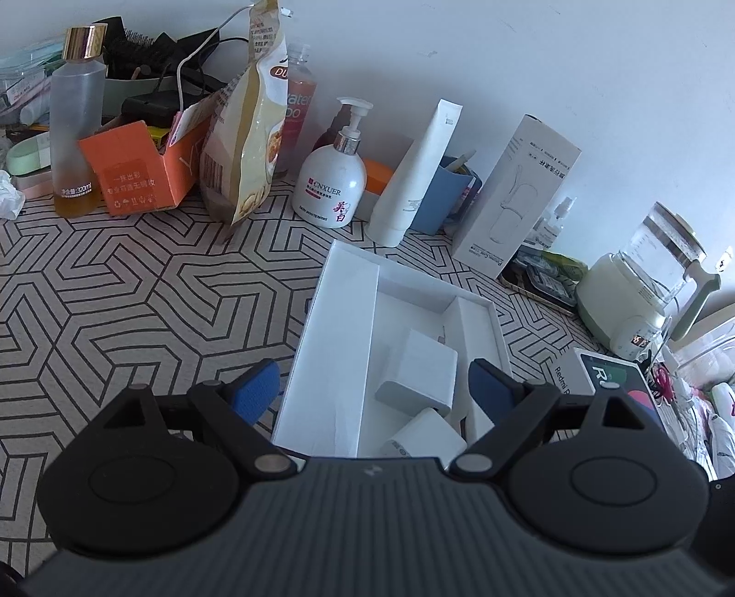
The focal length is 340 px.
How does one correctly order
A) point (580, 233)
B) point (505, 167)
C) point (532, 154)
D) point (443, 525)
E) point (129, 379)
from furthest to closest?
point (580, 233) > point (505, 167) > point (532, 154) > point (129, 379) > point (443, 525)

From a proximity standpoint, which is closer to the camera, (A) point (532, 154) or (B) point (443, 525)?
(B) point (443, 525)

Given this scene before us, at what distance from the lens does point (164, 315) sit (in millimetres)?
214

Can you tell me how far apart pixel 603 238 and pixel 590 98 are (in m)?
0.276

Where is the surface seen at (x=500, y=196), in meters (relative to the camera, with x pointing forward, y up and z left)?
(0.385, 0.105, -0.156)

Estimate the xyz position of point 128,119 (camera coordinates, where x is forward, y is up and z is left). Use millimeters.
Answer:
(235, 156, 230)

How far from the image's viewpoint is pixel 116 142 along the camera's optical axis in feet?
0.656

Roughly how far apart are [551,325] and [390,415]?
0.311 metres

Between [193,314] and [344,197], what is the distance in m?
0.200

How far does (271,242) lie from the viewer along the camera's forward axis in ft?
1.064

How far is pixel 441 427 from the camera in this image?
0.210 metres

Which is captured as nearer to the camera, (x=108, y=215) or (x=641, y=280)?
(x=108, y=215)

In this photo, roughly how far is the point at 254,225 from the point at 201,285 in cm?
10.6

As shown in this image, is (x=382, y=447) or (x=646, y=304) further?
(x=646, y=304)

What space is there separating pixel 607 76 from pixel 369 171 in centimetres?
41.2

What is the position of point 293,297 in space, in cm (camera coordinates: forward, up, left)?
(28.4, -1.1, 6.5)

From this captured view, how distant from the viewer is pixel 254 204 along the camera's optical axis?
0.997 feet

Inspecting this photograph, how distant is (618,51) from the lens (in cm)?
32.8

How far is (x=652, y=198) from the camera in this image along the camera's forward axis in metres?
0.492

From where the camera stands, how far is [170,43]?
0.298m

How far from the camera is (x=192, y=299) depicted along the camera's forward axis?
23.6 centimetres

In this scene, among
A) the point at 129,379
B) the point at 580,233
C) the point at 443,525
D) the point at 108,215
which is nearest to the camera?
the point at 443,525

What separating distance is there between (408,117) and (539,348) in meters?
0.341
